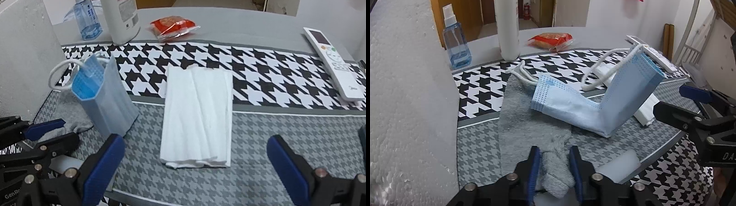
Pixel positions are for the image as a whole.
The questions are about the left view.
The width across the folded white tissue @ x=197, y=114 works out to 6.7 cm.
The image puts the houndstooth mat @ x=294, y=142 at a depth of 15.3 cm.
The houndstooth mat @ x=294, y=142 lies at a distance from the folded white tissue @ x=197, y=114 of about 10.7 cm.
